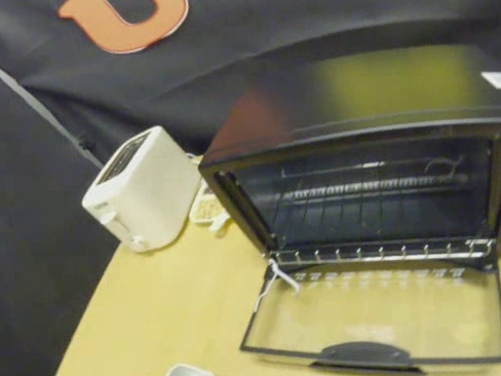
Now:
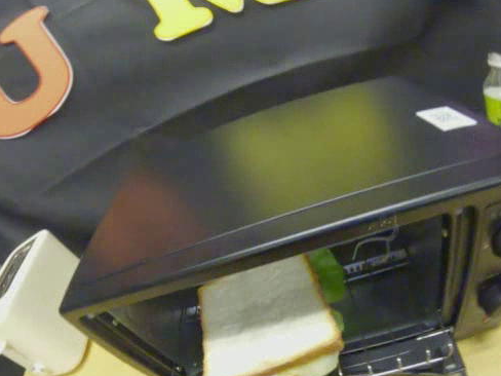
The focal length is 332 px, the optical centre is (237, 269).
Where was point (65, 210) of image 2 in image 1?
[173, 114]
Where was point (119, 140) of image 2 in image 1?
[231, 60]
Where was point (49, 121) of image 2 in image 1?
[165, 41]
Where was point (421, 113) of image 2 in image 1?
[485, 74]
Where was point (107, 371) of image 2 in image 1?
[200, 246]
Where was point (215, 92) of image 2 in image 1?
[321, 31]
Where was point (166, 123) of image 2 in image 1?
[276, 51]
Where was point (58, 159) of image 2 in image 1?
[170, 72]
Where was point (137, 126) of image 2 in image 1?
[248, 51]
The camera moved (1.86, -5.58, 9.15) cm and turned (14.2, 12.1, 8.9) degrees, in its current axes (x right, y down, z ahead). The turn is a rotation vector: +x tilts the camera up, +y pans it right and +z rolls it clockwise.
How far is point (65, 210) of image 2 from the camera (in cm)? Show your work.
Match in image 1: (173, 114)
Lens distortion: too large to triangulate
Estimated depth ≈ 67.8 cm
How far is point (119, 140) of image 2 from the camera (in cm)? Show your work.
Match in image 1: (231, 60)
Lens distortion: too large to triangulate
Estimated depth ≈ 59.3 cm
